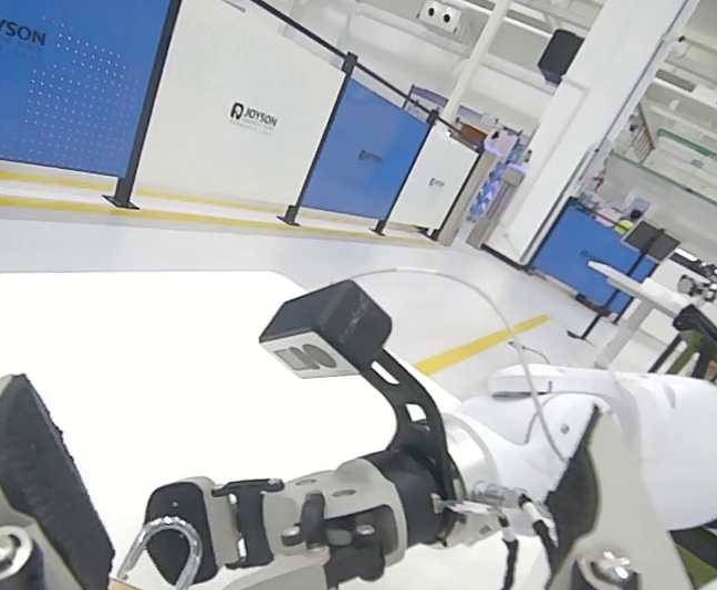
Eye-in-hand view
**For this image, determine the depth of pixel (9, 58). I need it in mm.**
2147 mm.

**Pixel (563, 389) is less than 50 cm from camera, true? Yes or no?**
Yes.

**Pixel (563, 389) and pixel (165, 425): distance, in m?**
0.342 m.

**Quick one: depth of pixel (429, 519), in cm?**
28.1 cm.

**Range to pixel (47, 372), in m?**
0.454 m.

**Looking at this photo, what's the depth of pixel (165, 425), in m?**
0.465 m.

